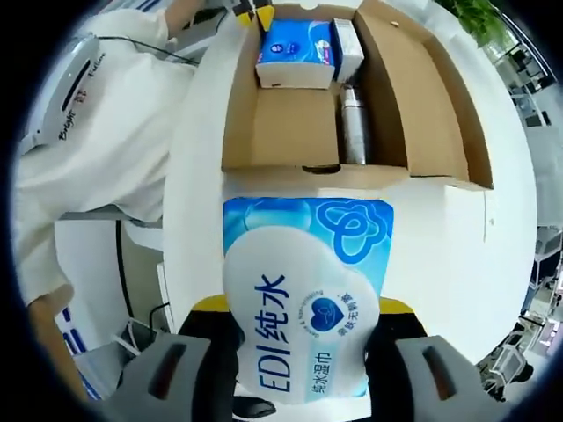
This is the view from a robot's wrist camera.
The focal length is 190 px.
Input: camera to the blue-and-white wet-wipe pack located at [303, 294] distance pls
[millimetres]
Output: 71 mm
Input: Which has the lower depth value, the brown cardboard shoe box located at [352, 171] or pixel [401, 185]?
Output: The brown cardboard shoe box located at [352, 171]
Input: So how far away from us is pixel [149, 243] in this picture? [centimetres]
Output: 31.6 cm
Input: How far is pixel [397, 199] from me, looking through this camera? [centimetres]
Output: 22.4 cm
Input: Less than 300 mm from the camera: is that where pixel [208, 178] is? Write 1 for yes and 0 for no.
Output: 1
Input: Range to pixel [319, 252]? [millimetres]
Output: 75 mm
